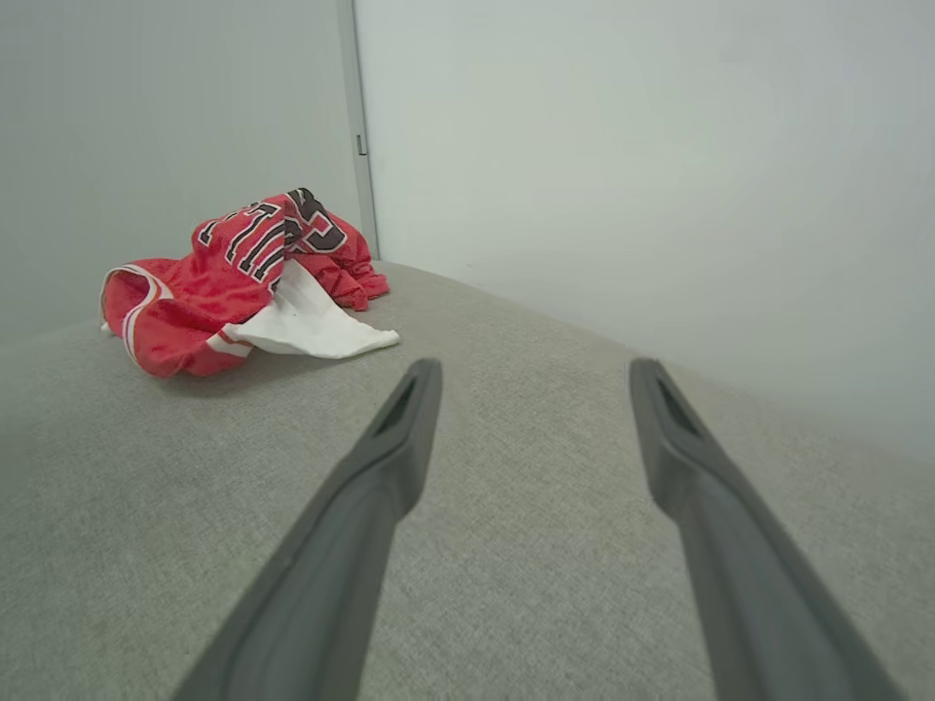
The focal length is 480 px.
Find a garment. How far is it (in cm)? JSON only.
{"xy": [178, 305], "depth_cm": 33.1}
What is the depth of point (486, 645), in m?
0.18
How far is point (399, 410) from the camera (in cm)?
9.2
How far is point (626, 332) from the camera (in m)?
0.64
